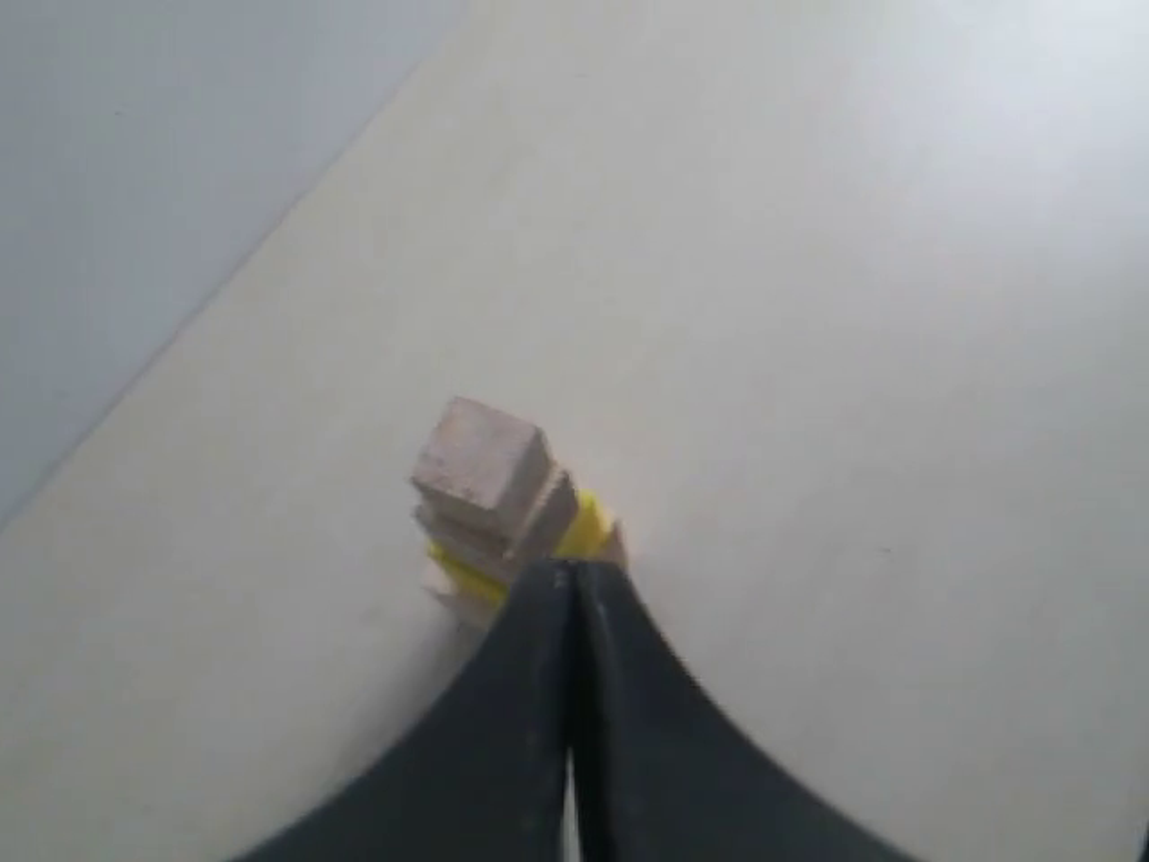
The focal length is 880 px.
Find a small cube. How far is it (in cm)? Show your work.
Location: (485, 466)
Endpoints: (429, 440), (538, 495)
Span in the image = √((538 - 429)² + (495 - 440)²) = 122 px
Physical span ≈ 5.1 cm
Distance from the camera = focal length · physical span / span in the image = 880 · 5.1 / 122 = 36.8 cm
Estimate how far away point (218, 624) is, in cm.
56.6
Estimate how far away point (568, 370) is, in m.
0.616
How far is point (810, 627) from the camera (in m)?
0.511
